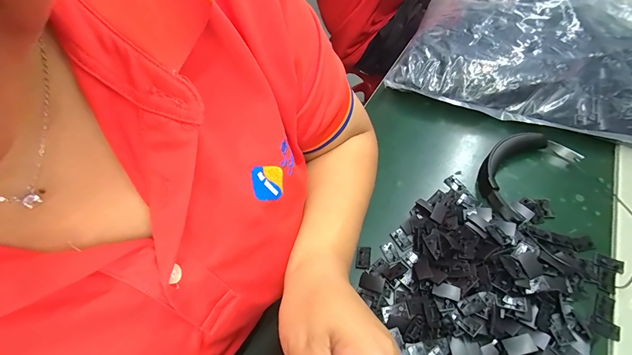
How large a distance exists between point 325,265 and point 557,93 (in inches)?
16.66

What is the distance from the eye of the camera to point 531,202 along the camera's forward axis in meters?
0.368

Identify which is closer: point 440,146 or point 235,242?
point 235,242

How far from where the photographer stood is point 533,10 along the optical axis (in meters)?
0.436

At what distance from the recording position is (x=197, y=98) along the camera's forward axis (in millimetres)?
163

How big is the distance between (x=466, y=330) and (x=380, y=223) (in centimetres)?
14.2

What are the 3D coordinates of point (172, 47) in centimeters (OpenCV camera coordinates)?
(-7.1, -6.5, 15.8)

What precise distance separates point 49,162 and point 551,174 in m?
0.510

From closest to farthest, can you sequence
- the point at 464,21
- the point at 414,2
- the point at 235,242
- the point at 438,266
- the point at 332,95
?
1. the point at 235,242
2. the point at 332,95
3. the point at 438,266
4. the point at 464,21
5. the point at 414,2

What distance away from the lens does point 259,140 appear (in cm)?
20.9

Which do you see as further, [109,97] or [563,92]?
[563,92]

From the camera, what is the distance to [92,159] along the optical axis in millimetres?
161

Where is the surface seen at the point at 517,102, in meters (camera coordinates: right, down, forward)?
(0.289, -0.108, 0.436)

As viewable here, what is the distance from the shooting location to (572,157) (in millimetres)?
402

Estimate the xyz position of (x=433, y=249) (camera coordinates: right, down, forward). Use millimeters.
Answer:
(128, 78, 331)

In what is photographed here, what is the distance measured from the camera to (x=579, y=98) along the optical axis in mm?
410

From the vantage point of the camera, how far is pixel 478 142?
0.449m

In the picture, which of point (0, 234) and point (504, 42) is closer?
point (0, 234)

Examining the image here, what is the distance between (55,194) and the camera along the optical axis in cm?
15.5

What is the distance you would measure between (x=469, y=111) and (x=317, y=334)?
41.0 cm

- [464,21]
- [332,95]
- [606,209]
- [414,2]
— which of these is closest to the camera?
[332,95]

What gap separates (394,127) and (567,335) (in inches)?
13.17

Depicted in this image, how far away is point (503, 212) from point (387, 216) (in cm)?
13.5
